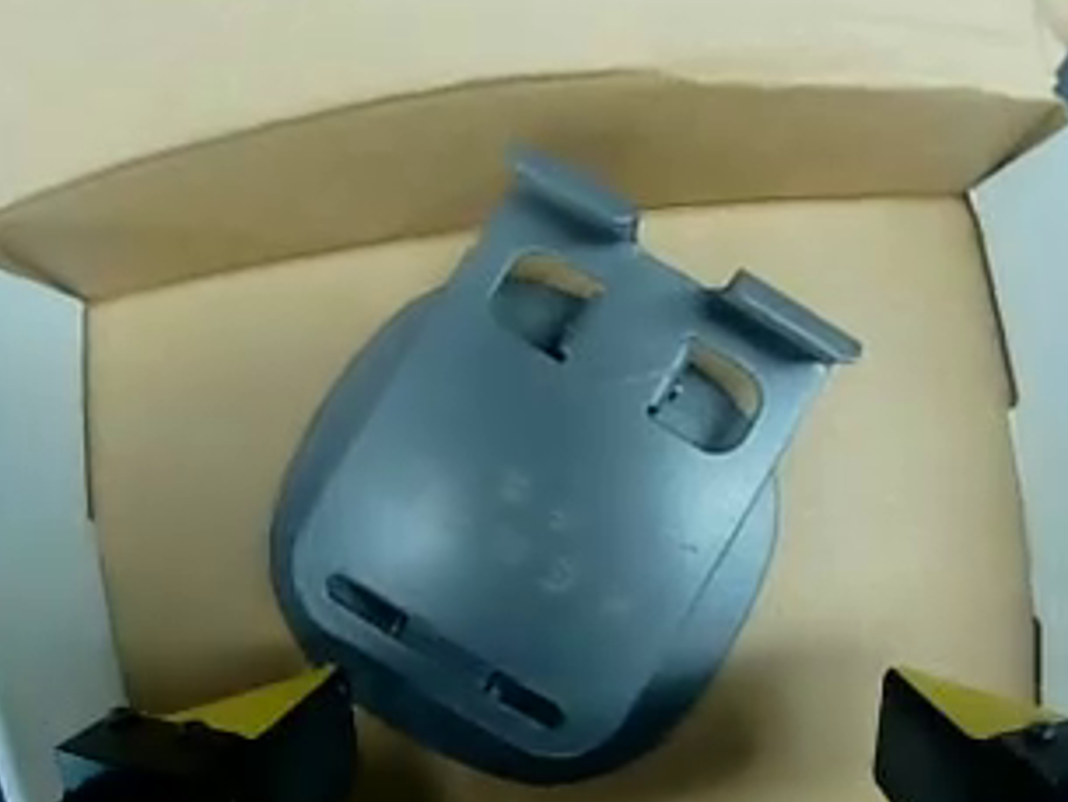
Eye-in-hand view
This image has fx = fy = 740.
Looking through the camera, the metal phone stand is about 115 millimetres away.
The span of the metal phone stand from edge to edge is 85 millimetres.
